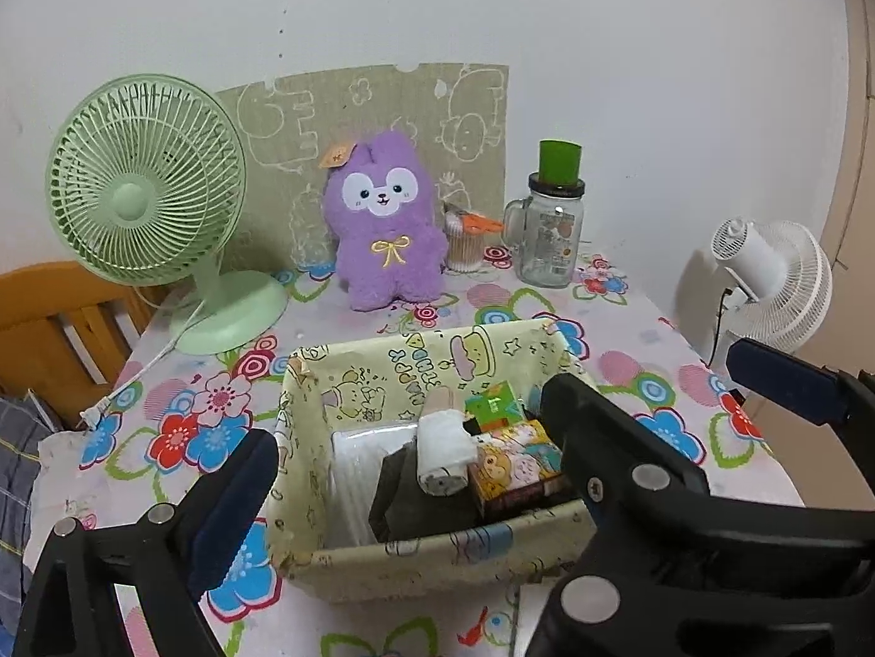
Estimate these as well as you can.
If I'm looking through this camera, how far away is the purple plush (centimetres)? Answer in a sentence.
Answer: It's 43.6 cm away.
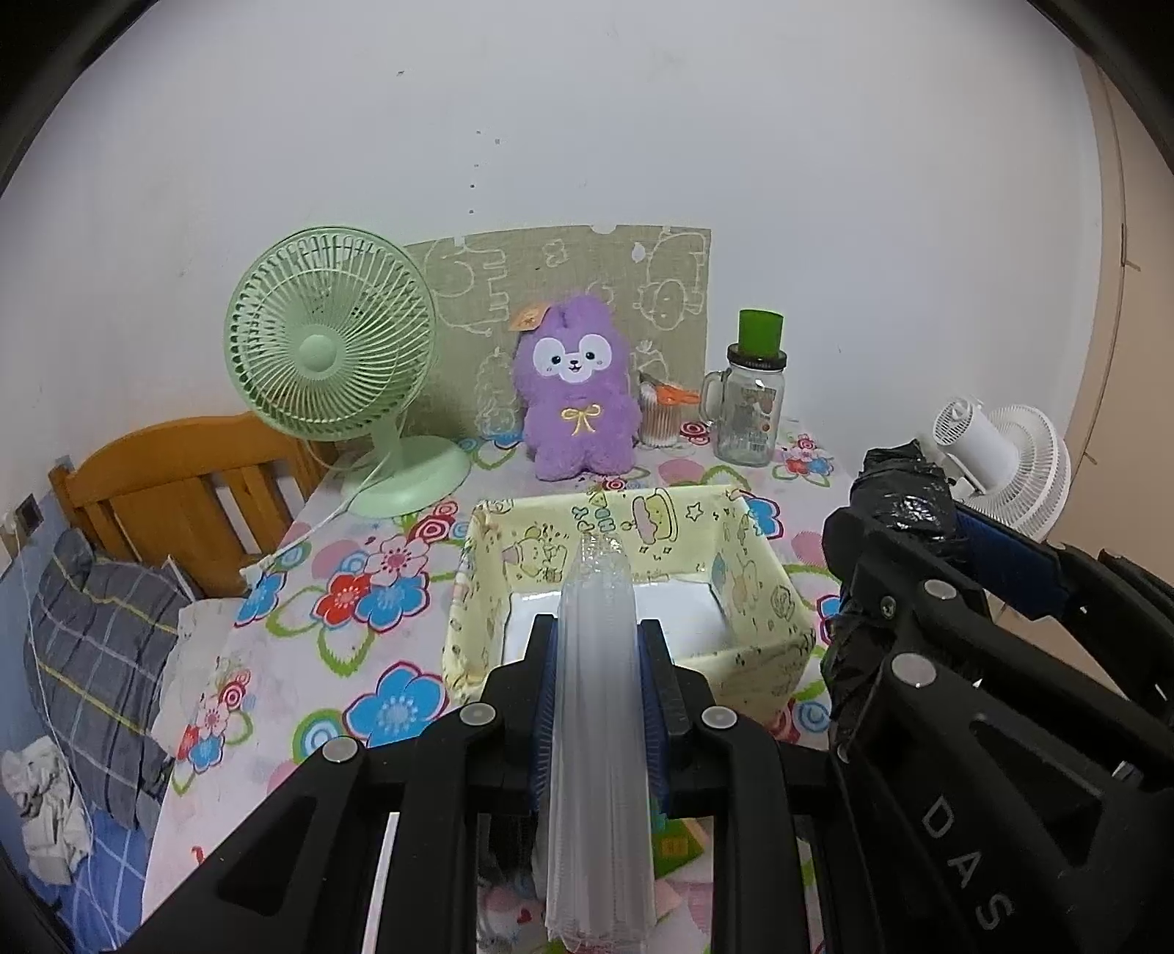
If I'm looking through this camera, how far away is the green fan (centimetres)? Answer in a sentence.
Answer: It's 31.6 cm away.
